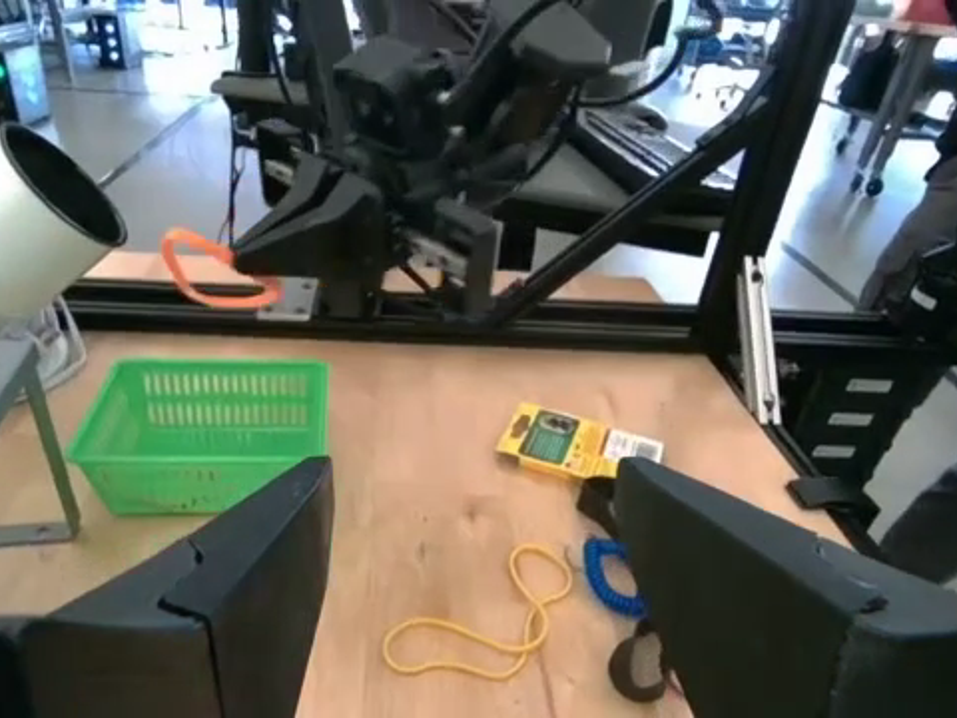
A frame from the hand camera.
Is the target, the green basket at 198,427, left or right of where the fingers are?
left
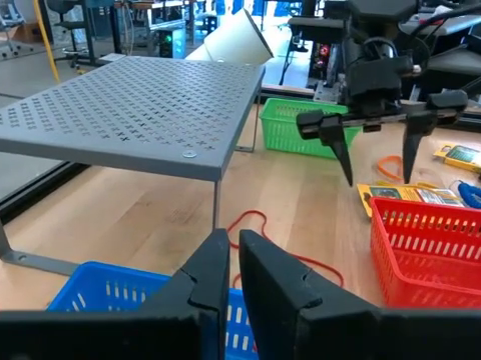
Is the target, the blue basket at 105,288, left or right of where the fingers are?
left
